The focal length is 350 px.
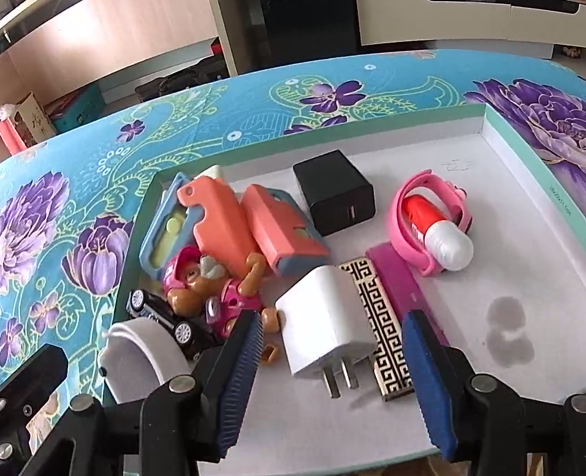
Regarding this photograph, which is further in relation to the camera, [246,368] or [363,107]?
[363,107]

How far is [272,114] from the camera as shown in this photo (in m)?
0.339

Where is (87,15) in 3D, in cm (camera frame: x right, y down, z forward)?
(-92.2, -94.1, 108.2)

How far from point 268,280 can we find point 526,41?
1.595 m

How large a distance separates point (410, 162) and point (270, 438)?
216mm

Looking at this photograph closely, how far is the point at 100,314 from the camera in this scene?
0.232 meters

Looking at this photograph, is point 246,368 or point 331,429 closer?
point 246,368

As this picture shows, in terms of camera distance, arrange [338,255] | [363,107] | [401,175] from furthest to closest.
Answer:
[363,107] → [401,175] → [338,255]

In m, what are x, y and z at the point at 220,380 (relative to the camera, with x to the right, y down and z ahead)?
(-0.019, 0.036, 0.082)

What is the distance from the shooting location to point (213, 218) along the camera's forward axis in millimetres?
204

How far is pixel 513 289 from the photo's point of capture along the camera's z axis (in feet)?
0.564

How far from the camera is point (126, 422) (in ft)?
0.227

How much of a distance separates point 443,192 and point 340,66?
0.800ft

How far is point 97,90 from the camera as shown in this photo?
5.048 feet

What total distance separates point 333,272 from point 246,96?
281mm

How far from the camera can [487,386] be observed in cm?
6.7

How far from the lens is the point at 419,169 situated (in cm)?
24.9

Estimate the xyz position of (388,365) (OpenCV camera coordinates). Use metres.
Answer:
(0.044, 0.060, 0.152)

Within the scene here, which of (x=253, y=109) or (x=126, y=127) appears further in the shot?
(x=126, y=127)

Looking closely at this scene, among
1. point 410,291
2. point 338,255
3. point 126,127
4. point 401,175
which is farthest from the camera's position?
point 126,127

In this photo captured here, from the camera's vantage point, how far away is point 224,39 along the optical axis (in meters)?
0.881

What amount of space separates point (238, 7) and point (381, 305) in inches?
50.23

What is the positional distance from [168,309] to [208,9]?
1.395 metres
